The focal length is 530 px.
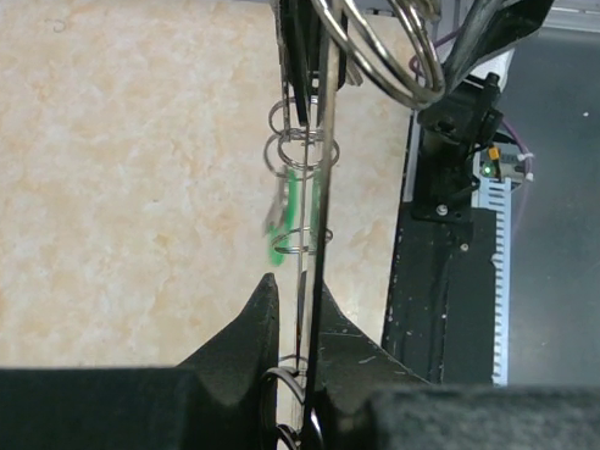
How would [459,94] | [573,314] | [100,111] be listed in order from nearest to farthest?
[459,94], [573,314], [100,111]

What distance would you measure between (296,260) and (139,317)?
192 millimetres

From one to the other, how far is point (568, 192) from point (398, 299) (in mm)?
260

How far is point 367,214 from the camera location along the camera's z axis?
2.137 ft

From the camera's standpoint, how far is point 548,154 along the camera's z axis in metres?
0.678

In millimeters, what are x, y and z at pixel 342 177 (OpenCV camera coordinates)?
(53, -61, 673)

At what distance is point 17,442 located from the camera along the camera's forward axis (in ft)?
0.132

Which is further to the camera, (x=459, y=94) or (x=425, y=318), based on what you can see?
(x=425, y=318)

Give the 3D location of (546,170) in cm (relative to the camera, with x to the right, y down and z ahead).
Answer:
(31.3, -7.0, 66.8)

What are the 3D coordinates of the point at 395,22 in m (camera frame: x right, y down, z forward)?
(0.146, -0.309, 0.798)

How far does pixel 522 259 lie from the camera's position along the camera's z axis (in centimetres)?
61.4

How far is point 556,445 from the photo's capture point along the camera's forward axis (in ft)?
0.126

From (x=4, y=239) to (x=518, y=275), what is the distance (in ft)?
2.043

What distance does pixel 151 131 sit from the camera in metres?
0.718

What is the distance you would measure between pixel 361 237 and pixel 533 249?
0.201m

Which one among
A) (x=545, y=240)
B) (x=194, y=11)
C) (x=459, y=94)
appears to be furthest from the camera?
(x=194, y=11)

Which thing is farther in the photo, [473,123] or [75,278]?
[75,278]

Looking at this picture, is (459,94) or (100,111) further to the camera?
(100,111)

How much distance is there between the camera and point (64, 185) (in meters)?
0.682

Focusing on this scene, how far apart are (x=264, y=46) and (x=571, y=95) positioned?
440 mm

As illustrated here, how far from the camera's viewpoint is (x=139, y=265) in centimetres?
62.9

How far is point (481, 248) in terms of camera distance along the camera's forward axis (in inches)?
24.34

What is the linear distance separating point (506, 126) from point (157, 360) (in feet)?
1.712
